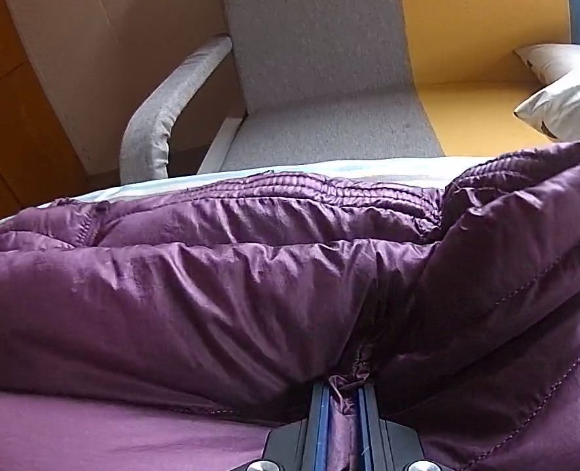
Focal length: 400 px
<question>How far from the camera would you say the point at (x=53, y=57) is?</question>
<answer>Around 127.3 cm</answer>
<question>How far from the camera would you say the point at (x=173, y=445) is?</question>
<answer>Around 10.5 cm</answer>
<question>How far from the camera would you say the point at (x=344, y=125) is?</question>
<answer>Around 73.7 cm</answer>
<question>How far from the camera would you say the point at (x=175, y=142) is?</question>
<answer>Around 144.1 cm</answer>
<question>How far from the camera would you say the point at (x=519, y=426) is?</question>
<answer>Around 8.4 cm</answer>
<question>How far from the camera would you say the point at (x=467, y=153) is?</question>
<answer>Around 57.7 cm</answer>
